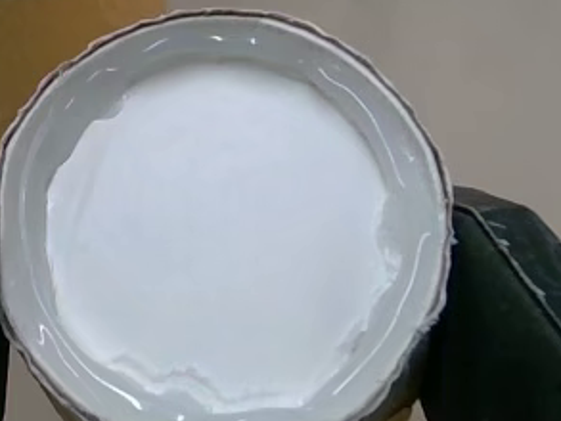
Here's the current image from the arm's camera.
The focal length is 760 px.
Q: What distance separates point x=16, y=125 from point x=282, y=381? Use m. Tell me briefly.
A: I'd say 0.043 m.
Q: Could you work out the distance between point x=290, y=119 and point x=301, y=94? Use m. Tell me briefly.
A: Estimated: 0.004 m.
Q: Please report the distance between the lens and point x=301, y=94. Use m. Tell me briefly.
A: That's 0.094 m.
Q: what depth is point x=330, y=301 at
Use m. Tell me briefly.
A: Point x=330, y=301 sits about 0.083 m away.
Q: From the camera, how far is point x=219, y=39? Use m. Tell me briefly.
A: 0.095 m from the camera.
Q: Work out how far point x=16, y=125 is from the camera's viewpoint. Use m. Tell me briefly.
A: The depth is 0.088 m.
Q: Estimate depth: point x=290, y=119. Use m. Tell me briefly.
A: It's about 0.093 m away.
